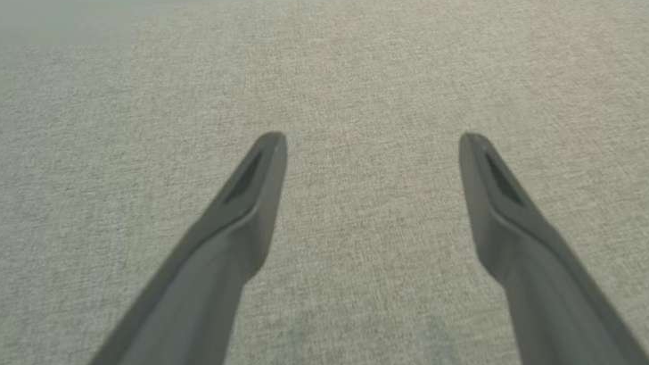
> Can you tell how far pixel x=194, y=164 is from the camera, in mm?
210 millimetres
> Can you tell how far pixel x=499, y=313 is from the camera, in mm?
151 millimetres
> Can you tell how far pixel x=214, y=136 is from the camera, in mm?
221 millimetres
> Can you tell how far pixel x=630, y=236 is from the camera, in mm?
162 millimetres
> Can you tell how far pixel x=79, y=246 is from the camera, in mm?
186 millimetres
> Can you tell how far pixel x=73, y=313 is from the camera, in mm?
168 millimetres
